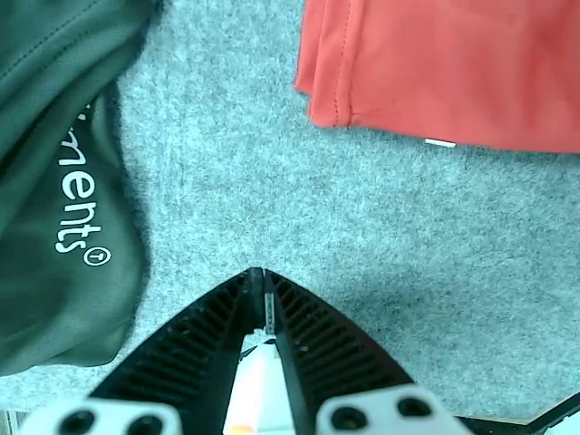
The picture puts point 547,129 at a depth of 184 mm.
Seen from the camera, point 384,301 lies at a depth of 238 mm.
In camera coordinates, point 512,136 has a depth of 185 mm.
